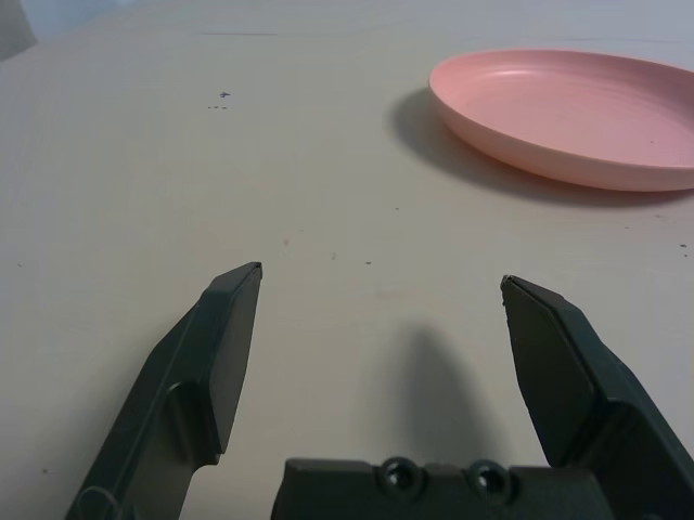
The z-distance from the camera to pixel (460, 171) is 9.8 inches.
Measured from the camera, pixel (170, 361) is 3.3 inches away.
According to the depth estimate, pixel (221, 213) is 8.7 inches from the camera.
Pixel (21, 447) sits 5.3 inches from the camera.
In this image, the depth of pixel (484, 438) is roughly 5.4 inches.
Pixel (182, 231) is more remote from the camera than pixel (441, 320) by 1.5 inches.
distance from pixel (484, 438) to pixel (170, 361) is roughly 4.0 inches
